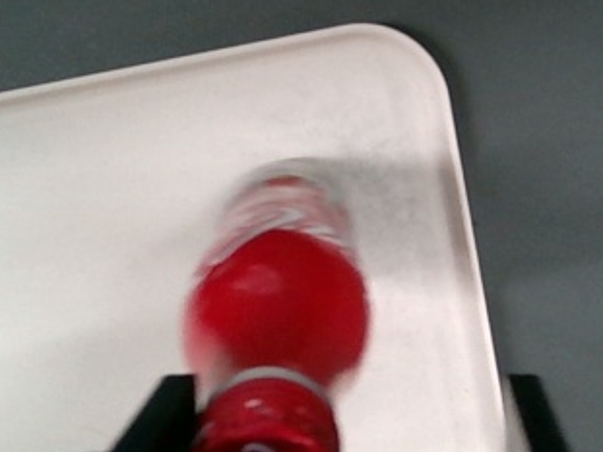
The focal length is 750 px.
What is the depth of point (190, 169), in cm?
30.6
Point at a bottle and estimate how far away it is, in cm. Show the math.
Pixel: (276, 315)
Endpoints: (189, 360), (359, 360)
Span in the image = 359 - 189 = 170 px
Physical span ~ 3.7 cm
Distance = focal length * physical span / span in the image = 750 * 3.7 / 170 = 16.3 cm
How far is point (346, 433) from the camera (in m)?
0.323
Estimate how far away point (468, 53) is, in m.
0.299
